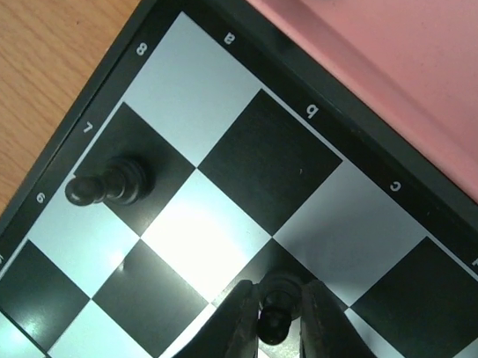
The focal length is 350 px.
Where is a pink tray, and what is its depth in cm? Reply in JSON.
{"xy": [450, 51], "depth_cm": 10.2}
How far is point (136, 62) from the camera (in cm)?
10.6
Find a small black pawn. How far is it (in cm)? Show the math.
Position in the image: (121, 185)
Opposite edges: (74, 204), (145, 170)
Size in the image = sqrt((145 - 74)**2 + (204 - 170)**2) = 79 px
Physical size ~ 2.3 cm
Distance from the camera = focal length * physical size / size in the image = 350 * 2.3 / 79 = 10.2 cm
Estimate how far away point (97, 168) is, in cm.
11.3
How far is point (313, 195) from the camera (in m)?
0.10
